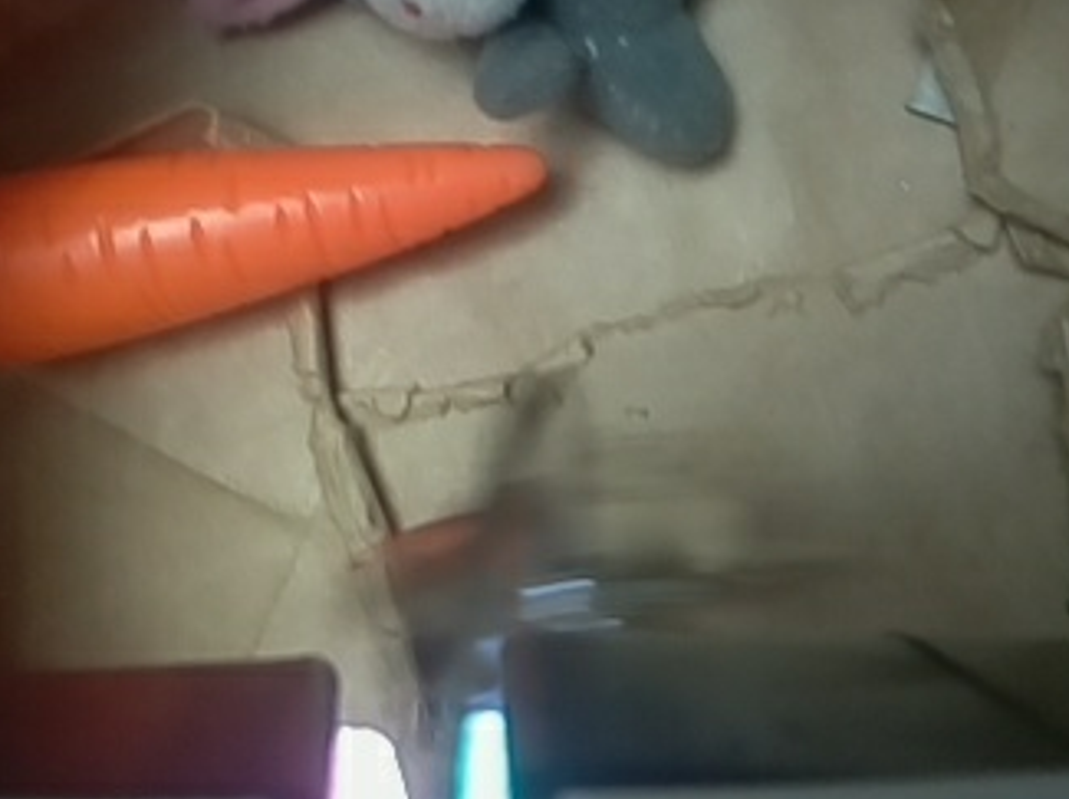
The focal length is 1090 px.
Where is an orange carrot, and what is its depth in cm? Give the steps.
Pixel: (70, 261)
Endpoints: (217, 153), (244, 305)
Span in the image = √((244 − 217)² + (305 − 153)²) = 154 px
Physical span ≈ 2.3 cm
Depth = focal length × physical span / span in the image = 1090 × 2.3 / 154 = 16.3 cm
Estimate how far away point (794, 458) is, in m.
0.161
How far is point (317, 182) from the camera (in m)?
0.154
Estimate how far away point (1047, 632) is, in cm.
15.2
